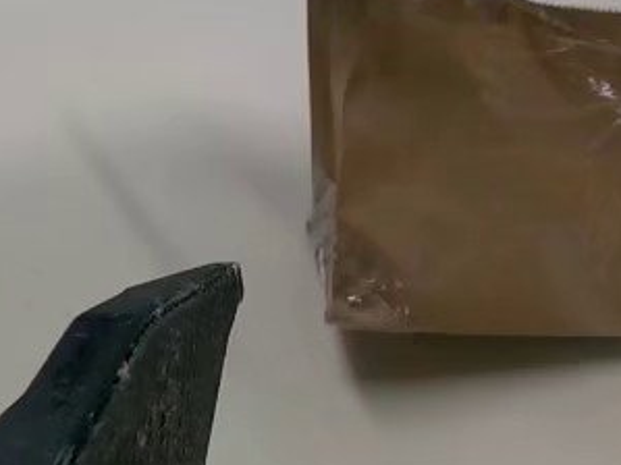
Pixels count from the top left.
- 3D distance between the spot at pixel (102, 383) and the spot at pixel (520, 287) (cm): 25.0
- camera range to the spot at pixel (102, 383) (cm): 7.1
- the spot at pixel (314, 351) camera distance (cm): 34.0
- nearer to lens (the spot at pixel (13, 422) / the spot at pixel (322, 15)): spot at pixel (13, 422)
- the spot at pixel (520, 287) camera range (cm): 30.2
